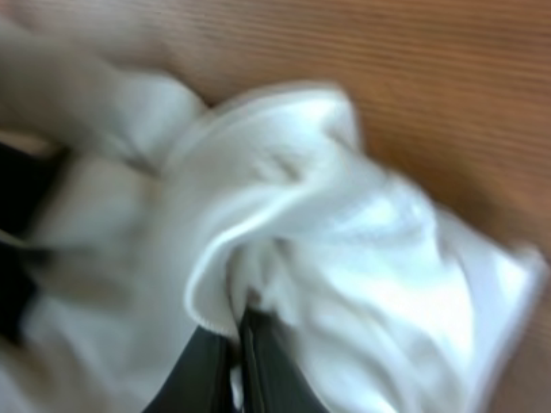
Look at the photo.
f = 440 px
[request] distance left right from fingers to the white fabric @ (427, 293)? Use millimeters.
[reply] About 47 mm right, I think.
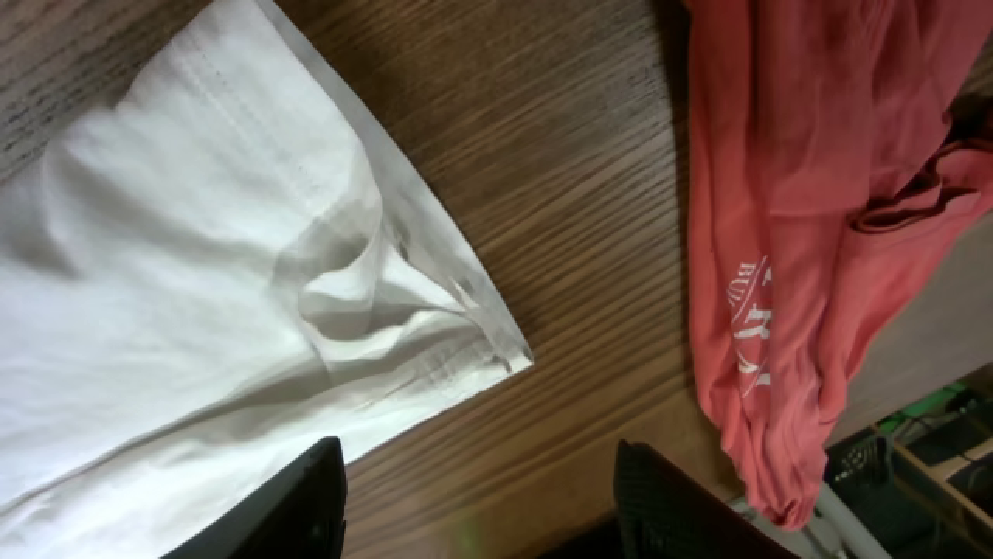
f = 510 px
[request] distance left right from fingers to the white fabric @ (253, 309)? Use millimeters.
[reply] About 85 mm left, I think.
